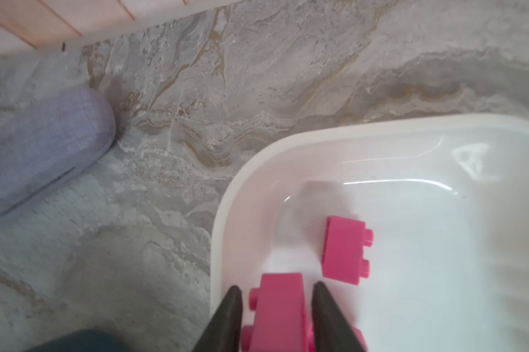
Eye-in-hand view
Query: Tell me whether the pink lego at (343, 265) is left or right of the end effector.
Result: Right
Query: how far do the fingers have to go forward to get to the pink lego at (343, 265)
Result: 24 mm
